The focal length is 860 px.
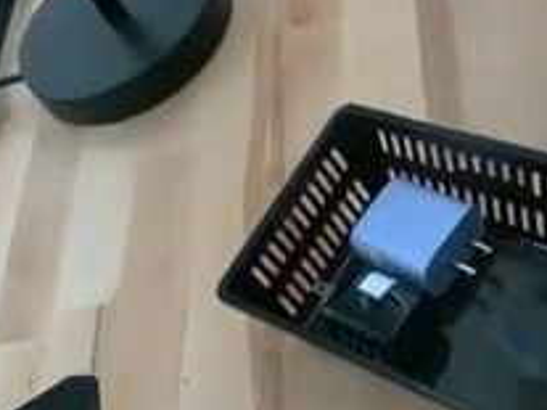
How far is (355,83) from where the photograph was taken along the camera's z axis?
489 mm

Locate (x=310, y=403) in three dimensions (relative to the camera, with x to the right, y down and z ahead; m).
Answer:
(0.016, 0.090, 0.386)

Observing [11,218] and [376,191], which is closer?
[376,191]

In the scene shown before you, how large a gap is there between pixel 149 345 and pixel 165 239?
6.5cm

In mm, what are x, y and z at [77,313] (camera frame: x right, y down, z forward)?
(-110, 61, 472)

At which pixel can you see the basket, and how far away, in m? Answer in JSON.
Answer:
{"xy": [540, 321], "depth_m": 0.364}

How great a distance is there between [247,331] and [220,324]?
1.6 cm

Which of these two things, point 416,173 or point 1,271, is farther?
point 1,271

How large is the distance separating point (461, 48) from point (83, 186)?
23.7cm

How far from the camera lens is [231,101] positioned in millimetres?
519

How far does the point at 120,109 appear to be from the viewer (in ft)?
1.776

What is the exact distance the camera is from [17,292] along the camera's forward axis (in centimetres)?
50.0

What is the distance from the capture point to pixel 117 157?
1.740 ft

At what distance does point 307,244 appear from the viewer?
403mm

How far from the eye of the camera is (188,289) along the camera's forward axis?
0.450 m

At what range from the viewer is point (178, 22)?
54.0 cm

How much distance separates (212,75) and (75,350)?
0.630 ft
